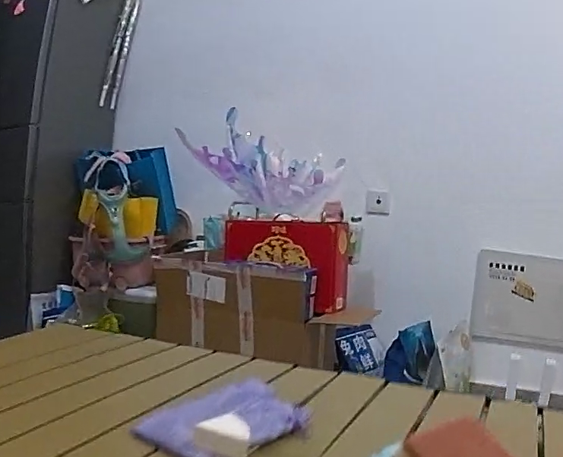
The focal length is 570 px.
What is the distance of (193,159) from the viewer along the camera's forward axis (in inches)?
93.87

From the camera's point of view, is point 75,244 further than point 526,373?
Yes

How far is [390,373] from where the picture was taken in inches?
73.52

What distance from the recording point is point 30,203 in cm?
211.1

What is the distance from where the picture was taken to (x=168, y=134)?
2.500m

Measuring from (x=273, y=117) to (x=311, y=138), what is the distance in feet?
0.621

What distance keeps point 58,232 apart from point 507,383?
74.06 inches

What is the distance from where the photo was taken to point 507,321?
1.950 metres

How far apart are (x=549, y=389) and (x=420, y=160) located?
3.214ft

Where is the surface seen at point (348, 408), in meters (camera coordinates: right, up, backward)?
(0.066, -0.182, -0.548)

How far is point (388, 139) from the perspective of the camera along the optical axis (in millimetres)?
2131

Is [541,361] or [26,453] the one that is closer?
[26,453]

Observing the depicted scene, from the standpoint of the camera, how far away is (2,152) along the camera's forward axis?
214.7 cm

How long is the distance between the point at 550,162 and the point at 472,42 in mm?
546

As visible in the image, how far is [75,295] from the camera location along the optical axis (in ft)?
7.027

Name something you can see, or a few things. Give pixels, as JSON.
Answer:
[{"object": "pouch", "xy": [221, 415]}]

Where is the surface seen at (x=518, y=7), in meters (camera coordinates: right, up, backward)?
(0.851, 0.890, -1.929)

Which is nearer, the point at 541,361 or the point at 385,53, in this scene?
the point at 541,361
